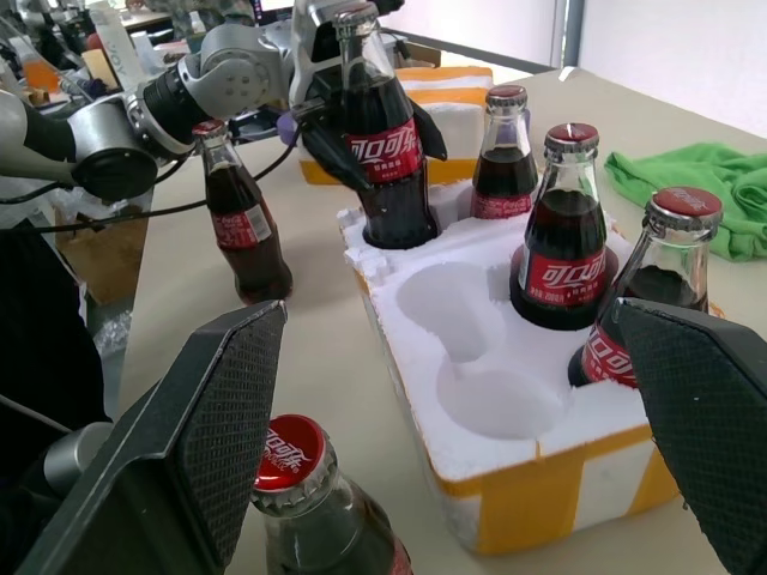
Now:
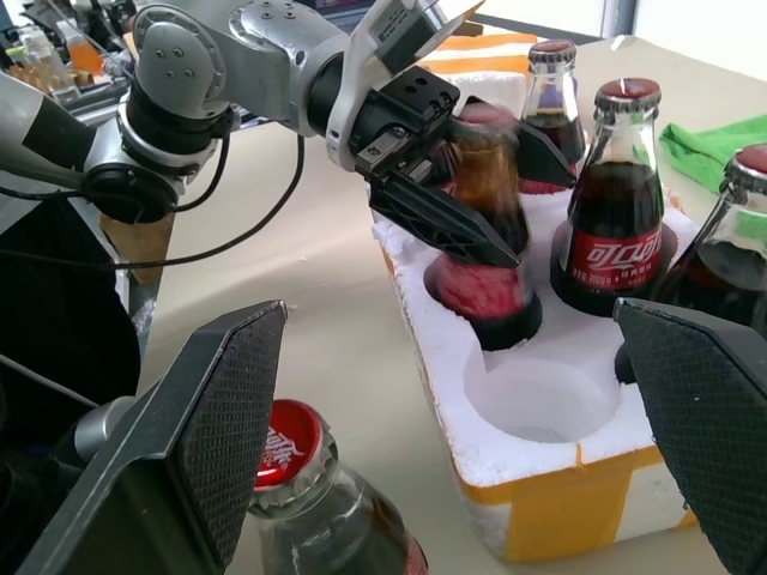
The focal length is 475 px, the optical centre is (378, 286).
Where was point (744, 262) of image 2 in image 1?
[666, 283]
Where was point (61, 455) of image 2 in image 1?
[32, 485]
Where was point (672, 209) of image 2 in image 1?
[614, 233]
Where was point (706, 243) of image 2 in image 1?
[635, 268]
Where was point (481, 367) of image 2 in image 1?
[450, 375]
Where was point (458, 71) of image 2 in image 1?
[421, 101]
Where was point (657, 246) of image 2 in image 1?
[602, 266]
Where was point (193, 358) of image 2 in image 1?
on the gripper
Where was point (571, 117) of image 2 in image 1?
[524, 153]
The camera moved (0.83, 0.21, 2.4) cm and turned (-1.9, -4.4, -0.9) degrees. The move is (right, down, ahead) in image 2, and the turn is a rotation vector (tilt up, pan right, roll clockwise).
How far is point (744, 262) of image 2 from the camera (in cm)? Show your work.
Match in image 1: (666, 283)
Lens distortion: small
With the camera's turn undone = (666, 283) rotated by (1.9, 4.4, 0.9) degrees = (719, 272)
Parallax in x = 719 - 744 = -25 px
Pixels from centre = 719 - 378 = 341 px
Depth = (focal length * move right - pixels from centre * move ahead) / parallax = (475 * 0.83 - 341 * 2.4) / (-25) = (394.25 - 818.4) / (-25) = -424.15 / (-25) = 17.0 cm
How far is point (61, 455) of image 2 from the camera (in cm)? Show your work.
Match in image 1: (32, 485)
Lens distortion: small
With the camera's turn undone = (32, 485) rotated by (1.9, 4.4, 0.9) degrees = (86, 453)
Parallax in x = 86 - 61 = 25 px
Pixels from centre = 86 - 378 = -292 px
Depth = (focal length * move right - pixels from centre * move ahead) / parallax = (475 * 0.83 - (-292) * 2.4) / 25 = (394.25 - (-700.8)) / 25 = 1095.05 / 25 = 43.8 cm
